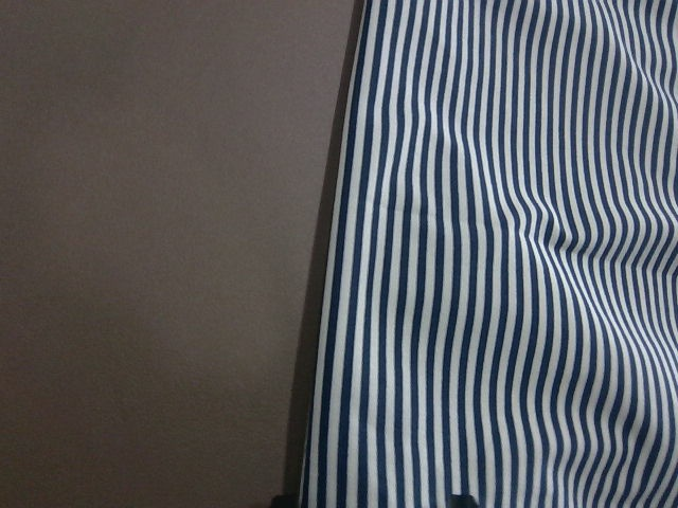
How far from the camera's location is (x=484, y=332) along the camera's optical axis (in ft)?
0.60

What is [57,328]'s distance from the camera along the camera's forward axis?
5.75 inches

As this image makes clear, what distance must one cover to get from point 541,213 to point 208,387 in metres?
0.14

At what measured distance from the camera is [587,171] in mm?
220

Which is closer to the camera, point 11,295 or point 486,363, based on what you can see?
point 11,295

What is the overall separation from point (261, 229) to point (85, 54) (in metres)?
0.08

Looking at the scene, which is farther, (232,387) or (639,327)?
(639,327)

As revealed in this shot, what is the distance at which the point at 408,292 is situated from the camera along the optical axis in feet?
0.58

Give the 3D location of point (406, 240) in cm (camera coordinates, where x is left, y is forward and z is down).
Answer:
(-2.5, 18.1, -0.6)

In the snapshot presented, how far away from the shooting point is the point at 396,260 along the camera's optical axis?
0.589 ft

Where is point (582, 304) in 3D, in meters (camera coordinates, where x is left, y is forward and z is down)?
(-0.096, 0.194, 0.019)

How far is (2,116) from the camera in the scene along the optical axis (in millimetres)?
153

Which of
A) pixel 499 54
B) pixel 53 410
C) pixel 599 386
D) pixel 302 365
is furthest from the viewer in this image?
pixel 499 54

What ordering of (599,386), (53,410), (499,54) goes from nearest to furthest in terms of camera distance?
(53,410)
(599,386)
(499,54)

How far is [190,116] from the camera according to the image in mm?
172

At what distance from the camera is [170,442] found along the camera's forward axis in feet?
0.49

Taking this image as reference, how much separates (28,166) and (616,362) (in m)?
0.22

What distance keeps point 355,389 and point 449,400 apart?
0.114 ft

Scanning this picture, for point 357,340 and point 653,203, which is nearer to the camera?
point 357,340

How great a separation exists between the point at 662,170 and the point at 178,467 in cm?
24.2

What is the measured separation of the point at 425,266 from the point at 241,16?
116mm

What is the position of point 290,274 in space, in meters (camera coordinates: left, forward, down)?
(0.017, 0.172, 0.006)

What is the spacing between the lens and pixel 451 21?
0.693ft
